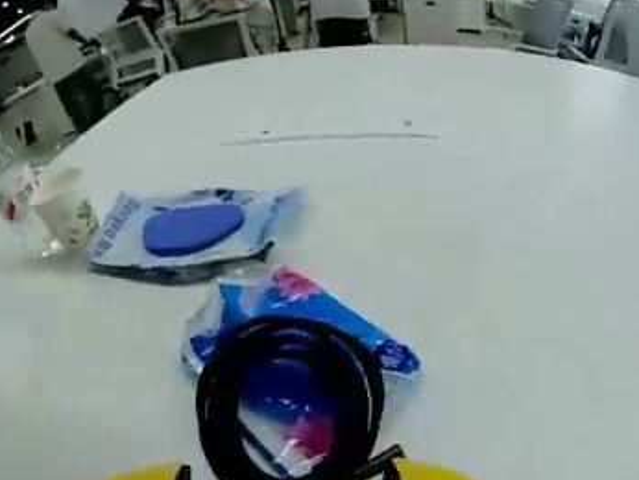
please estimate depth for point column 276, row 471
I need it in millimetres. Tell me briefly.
The z-distance from the camera to point column 276, row 471 is 183 millimetres.
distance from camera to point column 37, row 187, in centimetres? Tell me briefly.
Point column 37, row 187 has a depth from the camera of 35.9 centimetres.
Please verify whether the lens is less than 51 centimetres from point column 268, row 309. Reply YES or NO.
YES
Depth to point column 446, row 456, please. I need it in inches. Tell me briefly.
The range from the camera to point column 446, row 456 is 7.0 inches.
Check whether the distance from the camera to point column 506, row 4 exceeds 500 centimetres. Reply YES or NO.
NO
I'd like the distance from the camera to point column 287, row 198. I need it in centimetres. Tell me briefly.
In this image, the depth of point column 287, row 198 is roughly 36.2 centimetres.
